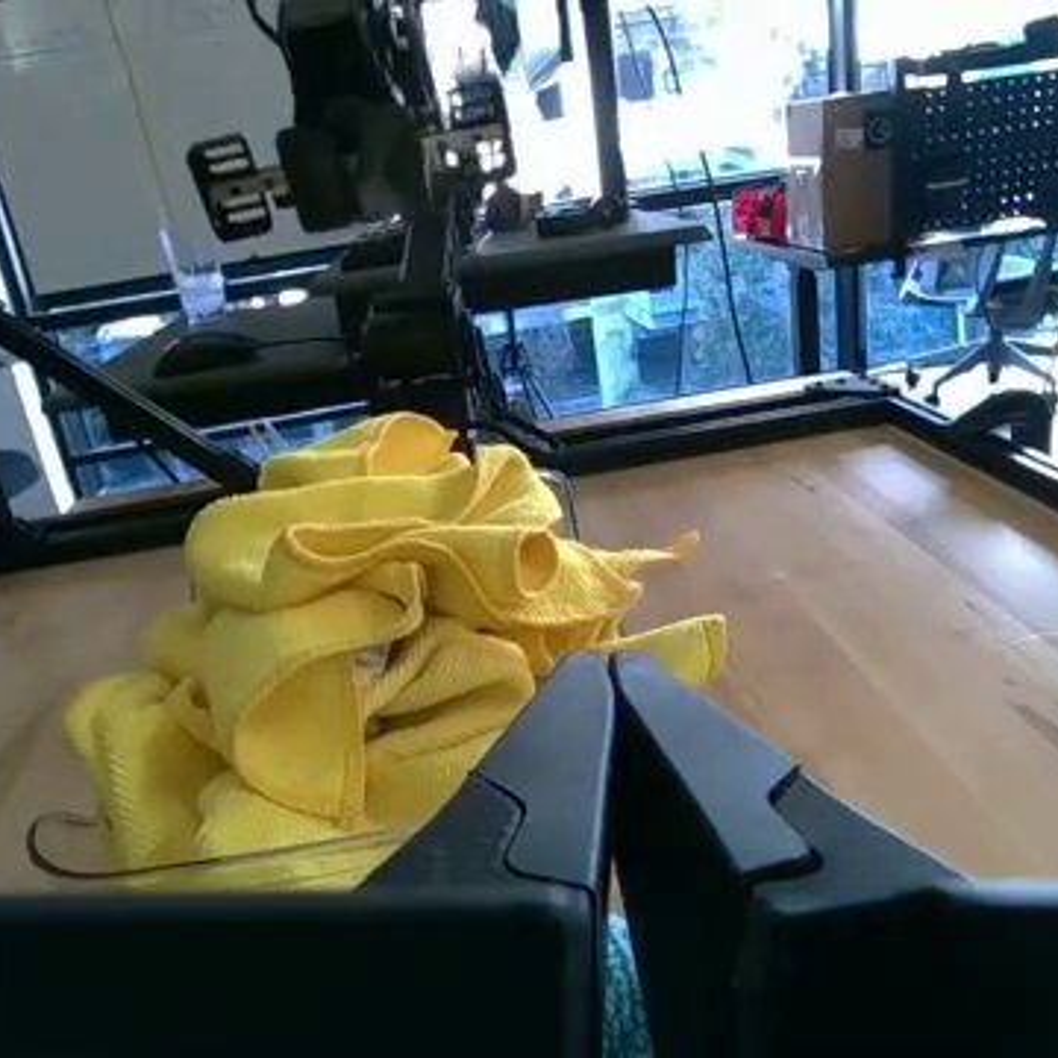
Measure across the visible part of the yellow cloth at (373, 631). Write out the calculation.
Actual span ≈ 17.1 cm
Endpoints: (78, 748), (589, 546)
Span in the image = √((589 − 78)² + (748 − 546)²) = 549 px
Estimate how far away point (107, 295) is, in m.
3.041
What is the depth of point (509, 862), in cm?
6.1
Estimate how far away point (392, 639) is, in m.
0.272
